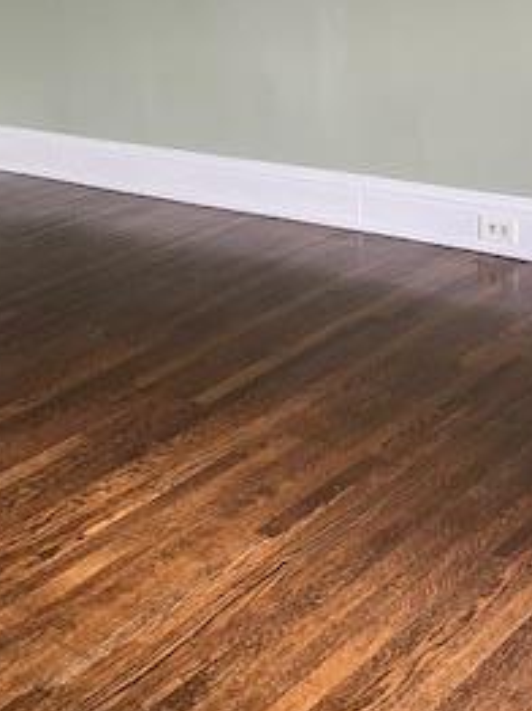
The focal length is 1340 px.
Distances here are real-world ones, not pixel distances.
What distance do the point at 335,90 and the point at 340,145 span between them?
20 cm

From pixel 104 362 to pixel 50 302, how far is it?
1.87ft

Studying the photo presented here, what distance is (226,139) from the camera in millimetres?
5111

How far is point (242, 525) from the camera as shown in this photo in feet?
9.47

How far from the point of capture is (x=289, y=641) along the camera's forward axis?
98.3 inches

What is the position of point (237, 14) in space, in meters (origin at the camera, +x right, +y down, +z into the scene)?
(-0.10, -1.27, 4.92)

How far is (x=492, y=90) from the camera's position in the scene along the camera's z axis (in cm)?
434

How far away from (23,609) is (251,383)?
1.15m

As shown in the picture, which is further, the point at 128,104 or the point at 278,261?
the point at 128,104

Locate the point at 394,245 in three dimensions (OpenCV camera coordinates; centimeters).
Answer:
(44, -38, 466)

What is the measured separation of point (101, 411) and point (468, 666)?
135cm

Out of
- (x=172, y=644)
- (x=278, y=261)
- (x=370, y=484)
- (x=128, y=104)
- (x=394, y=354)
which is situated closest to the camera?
(x=172, y=644)

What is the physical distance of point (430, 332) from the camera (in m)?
3.89

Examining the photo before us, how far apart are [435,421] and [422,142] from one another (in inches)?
60.0

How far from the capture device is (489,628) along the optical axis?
99.5 inches

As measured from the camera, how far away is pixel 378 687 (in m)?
2.37

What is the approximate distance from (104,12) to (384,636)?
11.5 ft

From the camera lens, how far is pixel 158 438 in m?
3.30

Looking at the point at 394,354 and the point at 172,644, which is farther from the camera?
the point at 394,354

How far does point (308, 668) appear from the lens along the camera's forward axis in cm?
242

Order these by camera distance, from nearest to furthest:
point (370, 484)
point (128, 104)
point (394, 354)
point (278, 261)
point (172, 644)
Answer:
point (172, 644) < point (370, 484) < point (394, 354) < point (278, 261) < point (128, 104)

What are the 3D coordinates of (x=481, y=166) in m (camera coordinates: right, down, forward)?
(0.71, -0.62, 4.47)

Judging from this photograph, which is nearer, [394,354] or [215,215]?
[394,354]
